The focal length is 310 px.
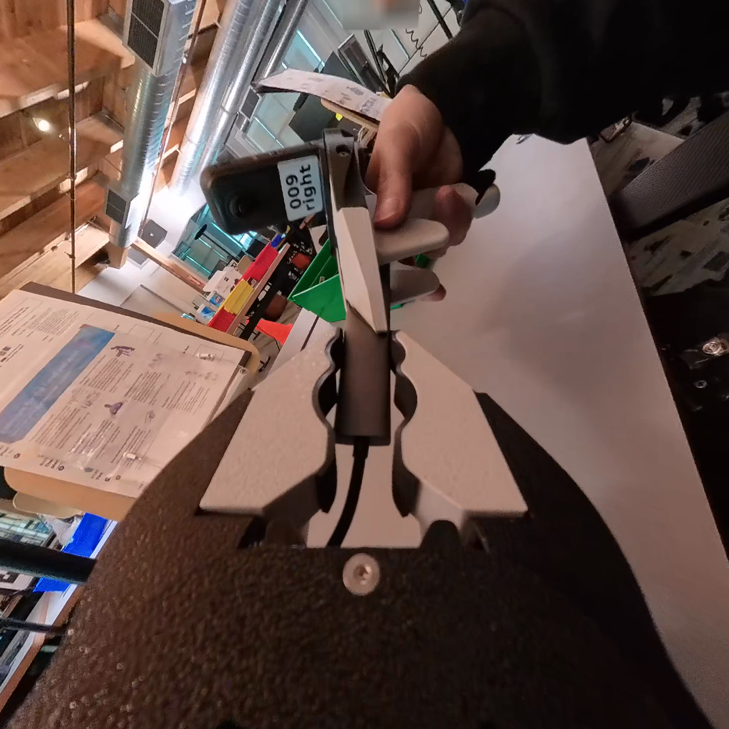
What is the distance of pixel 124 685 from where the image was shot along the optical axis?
0.039 meters

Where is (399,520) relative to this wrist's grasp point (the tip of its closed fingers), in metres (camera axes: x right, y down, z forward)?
(0.029, 0.146, 0.105)

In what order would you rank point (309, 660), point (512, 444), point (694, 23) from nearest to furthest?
point (309, 660), point (512, 444), point (694, 23)

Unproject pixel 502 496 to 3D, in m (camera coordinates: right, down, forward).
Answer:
(0.030, 0.029, 0.066)

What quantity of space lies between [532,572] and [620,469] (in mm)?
163

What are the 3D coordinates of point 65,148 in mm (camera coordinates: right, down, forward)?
(-3730, -2698, 3816)

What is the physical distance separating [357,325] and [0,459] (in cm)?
58.3

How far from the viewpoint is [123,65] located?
3401 mm

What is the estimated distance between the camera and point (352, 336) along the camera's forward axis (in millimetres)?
135

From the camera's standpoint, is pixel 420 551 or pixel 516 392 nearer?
pixel 420 551

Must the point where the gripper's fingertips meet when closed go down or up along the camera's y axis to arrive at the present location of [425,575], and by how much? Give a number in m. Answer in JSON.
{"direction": "down", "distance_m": 0.049}

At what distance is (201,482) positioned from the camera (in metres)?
0.068

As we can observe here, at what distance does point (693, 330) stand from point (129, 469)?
0.650m

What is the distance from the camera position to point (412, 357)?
0.112 metres

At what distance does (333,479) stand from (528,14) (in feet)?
0.964

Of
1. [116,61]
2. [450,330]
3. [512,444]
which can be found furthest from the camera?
[116,61]

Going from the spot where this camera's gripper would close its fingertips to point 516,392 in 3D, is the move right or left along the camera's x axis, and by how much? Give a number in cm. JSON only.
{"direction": "right", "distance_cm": 12.1}

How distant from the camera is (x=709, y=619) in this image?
123 millimetres

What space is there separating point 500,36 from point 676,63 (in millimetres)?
119

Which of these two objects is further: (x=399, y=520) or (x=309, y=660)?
(x=399, y=520)

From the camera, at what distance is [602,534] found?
0.060 m

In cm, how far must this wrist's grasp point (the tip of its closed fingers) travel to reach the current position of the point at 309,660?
12.4

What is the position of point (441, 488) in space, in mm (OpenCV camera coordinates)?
(17, 27, 68)

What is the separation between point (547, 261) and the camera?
300 mm

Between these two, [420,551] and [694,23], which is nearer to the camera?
[420,551]

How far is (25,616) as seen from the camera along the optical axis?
2.187m

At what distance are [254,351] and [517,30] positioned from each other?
0.551 metres
